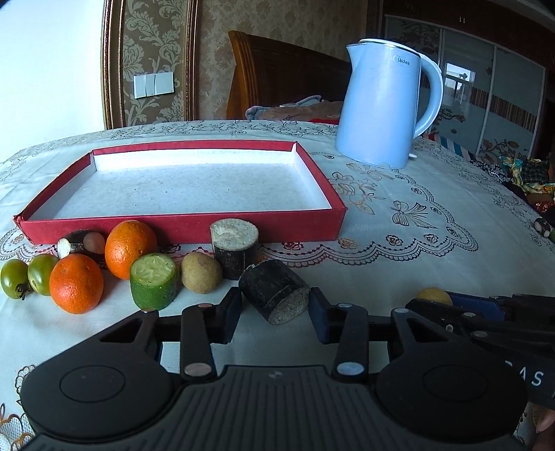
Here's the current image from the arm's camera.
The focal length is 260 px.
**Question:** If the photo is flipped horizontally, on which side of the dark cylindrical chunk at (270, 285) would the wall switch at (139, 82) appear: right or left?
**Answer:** Right

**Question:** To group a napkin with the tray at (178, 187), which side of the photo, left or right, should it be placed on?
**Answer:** Left

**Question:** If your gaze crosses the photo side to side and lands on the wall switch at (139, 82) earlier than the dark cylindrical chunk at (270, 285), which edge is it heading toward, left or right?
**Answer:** Right

